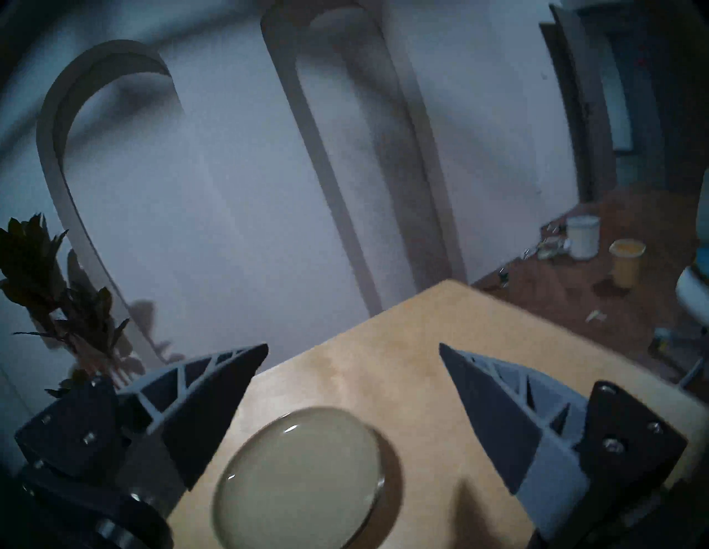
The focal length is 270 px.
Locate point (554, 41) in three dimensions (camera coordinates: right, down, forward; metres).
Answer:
(2.042, -2.333, 2.000)

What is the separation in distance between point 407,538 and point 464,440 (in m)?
0.123

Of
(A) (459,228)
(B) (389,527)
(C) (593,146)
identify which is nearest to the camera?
(B) (389,527)

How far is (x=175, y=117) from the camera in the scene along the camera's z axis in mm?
1263

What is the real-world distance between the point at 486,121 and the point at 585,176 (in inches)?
69.18

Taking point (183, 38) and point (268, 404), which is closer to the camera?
point (268, 404)

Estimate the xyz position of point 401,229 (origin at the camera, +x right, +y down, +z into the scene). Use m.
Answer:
(0.360, -0.313, 1.881)

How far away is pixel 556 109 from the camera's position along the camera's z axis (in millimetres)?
2163

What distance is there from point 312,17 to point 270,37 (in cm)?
30.0

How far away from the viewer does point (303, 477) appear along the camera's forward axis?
299 mm

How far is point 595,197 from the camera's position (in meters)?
2.396

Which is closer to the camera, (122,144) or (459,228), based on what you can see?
(122,144)

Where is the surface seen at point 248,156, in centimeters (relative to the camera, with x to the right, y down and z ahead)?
(-50.9, -58.1, 128.4)

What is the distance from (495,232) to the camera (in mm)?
1932

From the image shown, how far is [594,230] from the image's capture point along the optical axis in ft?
5.095

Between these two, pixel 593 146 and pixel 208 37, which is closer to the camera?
pixel 208 37

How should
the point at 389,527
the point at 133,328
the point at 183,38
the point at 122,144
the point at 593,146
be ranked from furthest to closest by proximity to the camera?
1. the point at 593,146
2. the point at 133,328
3. the point at 122,144
4. the point at 183,38
5. the point at 389,527

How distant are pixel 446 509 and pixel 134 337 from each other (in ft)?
5.608

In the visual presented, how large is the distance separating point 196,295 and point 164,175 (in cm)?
68.9

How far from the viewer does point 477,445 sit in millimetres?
276

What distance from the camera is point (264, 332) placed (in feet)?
5.597

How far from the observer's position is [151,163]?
1.278 metres

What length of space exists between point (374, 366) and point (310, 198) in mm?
1163
